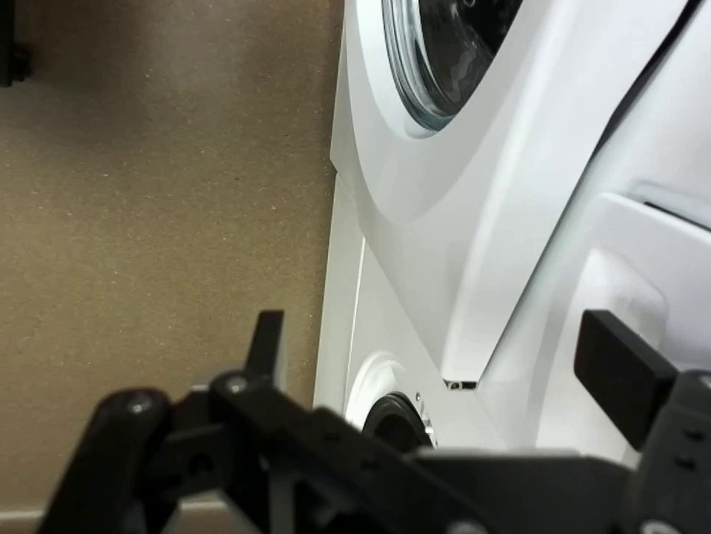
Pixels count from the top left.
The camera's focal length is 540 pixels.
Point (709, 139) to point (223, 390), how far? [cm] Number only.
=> 16.7
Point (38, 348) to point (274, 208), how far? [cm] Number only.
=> 49.8
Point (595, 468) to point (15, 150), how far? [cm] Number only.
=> 95.5
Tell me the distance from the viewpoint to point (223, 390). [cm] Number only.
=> 11.1
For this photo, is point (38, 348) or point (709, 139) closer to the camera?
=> point (709, 139)
